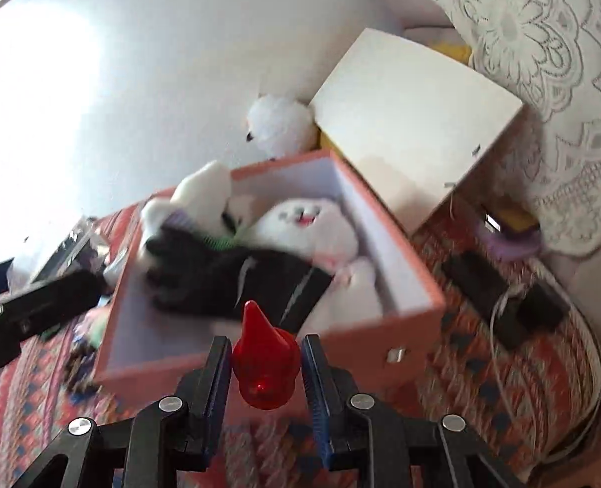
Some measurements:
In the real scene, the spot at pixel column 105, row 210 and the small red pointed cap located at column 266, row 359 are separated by 969 mm, point to point.
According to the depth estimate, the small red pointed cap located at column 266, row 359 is 104 mm from the camera.
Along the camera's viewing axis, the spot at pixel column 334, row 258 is 377 mm out.
